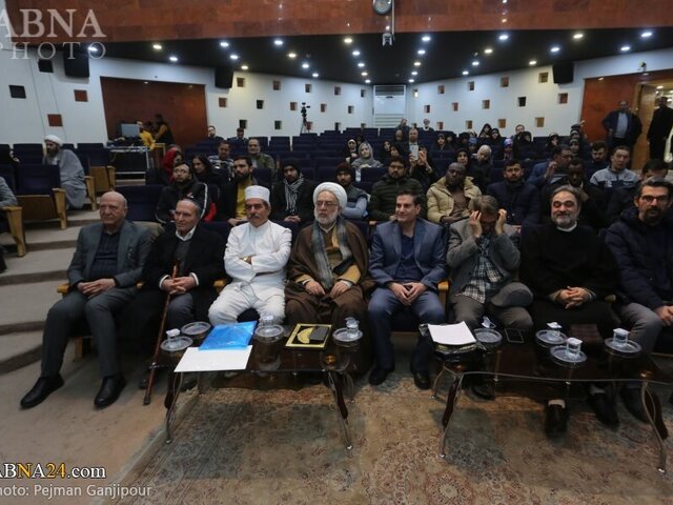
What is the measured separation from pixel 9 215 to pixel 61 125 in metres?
7.28

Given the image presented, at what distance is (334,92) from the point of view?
1538 centimetres

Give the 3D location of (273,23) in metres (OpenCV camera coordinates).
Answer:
(-1.29, -4.77, 7.96)

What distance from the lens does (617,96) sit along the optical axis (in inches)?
384

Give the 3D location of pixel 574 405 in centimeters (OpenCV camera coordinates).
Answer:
(135, 87, 209)

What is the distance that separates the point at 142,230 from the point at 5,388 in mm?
1246

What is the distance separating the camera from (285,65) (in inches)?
466

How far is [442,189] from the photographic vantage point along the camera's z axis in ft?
12.8

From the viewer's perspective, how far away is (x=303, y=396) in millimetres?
2272

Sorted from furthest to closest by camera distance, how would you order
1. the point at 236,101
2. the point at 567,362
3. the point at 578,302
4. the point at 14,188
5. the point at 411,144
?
the point at 236,101
the point at 411,144
the point at 14,188
the point at 578,302
the point at 567,362

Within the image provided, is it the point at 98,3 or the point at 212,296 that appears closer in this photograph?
the point at 212,296

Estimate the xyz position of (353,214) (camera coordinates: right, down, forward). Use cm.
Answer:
(18, -39, 388)

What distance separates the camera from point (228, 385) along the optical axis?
1870 millimetres

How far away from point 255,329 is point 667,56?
11403mm

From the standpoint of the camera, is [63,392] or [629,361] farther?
[63,392]

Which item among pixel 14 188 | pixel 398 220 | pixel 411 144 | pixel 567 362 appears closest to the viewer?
pixel 567 362

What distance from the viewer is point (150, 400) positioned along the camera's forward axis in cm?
228

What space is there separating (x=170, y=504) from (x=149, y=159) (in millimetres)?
7606

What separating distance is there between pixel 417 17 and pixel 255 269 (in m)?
7.16

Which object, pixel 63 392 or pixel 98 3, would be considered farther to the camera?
pixel 98 3

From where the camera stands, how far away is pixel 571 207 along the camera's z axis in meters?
2.30

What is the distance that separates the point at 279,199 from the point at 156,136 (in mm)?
6813

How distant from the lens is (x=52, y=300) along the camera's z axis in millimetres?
3308
